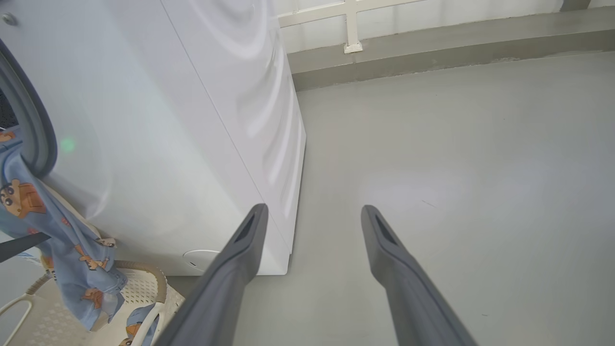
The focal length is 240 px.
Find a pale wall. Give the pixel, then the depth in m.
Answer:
(456, 12), 0.685 m

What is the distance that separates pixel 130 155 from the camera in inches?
7.16

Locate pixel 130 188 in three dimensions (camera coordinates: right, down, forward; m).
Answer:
(-0.161, 0.015, 0.213)

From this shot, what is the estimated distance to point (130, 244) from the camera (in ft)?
0.99

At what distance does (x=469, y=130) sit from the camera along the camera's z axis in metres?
0.48

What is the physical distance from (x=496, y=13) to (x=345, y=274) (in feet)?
2.90

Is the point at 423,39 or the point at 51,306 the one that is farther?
the point at 423,39

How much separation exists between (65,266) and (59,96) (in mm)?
210

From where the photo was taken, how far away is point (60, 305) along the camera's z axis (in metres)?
0.32

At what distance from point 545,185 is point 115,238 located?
0.64m

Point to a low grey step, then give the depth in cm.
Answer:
(456,43), 62.1 cm

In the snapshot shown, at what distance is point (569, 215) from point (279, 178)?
43.3cm

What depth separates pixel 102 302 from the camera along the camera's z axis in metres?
0.29

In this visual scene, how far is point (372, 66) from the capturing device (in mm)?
652

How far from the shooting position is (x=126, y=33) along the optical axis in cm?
12.0

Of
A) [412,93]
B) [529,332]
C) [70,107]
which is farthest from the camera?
[412,93]

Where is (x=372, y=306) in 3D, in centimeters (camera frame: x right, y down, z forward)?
(8.8, 18.1, 31.5)

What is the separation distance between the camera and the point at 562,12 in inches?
25.37

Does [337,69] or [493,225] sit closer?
[493,225]
